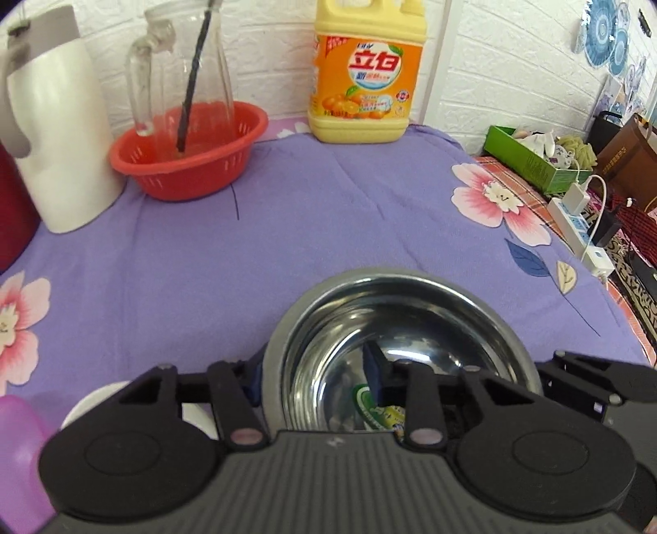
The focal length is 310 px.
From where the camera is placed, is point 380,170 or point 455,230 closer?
point 455,230

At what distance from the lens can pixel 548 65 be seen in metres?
0.515

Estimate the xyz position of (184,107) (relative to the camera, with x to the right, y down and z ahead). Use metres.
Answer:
(-0.156, -0.168, 0.247)

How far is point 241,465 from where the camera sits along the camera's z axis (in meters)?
0.049

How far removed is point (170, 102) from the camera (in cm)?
23.7

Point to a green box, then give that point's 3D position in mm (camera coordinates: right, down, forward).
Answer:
(530,156), at (423, -259, 548)

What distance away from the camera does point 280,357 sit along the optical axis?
0.124 metres

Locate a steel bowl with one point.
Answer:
(431, 312)

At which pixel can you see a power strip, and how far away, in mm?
(583, 234), 437 mm

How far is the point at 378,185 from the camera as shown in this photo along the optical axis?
13.25 inches

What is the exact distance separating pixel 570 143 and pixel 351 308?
795 millimetres

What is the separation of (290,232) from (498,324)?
0.625ft

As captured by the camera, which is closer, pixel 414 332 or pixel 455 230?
pixel 414 332

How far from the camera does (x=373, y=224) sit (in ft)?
0.955

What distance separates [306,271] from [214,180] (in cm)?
14.1

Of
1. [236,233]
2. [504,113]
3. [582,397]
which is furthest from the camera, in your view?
[504,113]

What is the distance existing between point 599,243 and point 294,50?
2.020ft

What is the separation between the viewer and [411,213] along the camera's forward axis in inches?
12.11

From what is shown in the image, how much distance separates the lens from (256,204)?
0.970 ft

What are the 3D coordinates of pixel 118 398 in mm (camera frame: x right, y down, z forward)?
(-64, 36, 66)
